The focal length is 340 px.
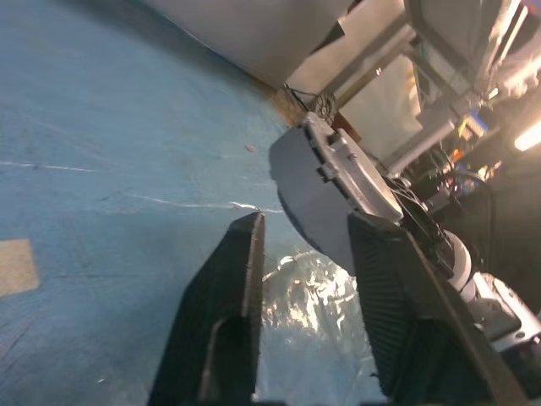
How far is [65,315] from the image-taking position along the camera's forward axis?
0.443 ft

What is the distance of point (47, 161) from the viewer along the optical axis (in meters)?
0.183

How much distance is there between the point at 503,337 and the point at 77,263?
0.942ft

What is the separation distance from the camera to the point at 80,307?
0.466 feet

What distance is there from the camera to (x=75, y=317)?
0.452 ft

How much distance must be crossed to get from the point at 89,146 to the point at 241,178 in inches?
7.01

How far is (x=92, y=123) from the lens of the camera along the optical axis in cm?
23.7

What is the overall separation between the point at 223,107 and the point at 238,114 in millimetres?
41

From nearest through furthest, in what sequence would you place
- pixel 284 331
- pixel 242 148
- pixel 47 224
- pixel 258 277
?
pixel 258 277 < pixel 47 224 < pixel 284 331 < pixel 242 148

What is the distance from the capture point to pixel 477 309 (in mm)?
248

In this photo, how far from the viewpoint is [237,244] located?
0.081 m

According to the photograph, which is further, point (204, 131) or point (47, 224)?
point (204, 131)

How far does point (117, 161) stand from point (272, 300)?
152mm

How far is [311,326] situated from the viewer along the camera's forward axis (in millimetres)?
271

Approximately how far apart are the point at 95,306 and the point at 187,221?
0.337 ft

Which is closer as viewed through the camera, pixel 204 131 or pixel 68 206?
pixel 68 206

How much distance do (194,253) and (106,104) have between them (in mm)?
147

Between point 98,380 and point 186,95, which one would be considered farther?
point 186,95

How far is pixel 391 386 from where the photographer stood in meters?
0.074

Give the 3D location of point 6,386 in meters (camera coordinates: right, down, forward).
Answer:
(-0.087, 0.060, 0.107)

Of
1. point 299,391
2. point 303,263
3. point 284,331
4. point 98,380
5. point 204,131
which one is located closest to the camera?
point 98,380

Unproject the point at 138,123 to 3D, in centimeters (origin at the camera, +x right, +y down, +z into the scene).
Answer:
(-11.5, -6.9, 28.5)

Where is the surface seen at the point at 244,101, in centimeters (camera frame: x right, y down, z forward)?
(-5.0, -19.2, 62.2)
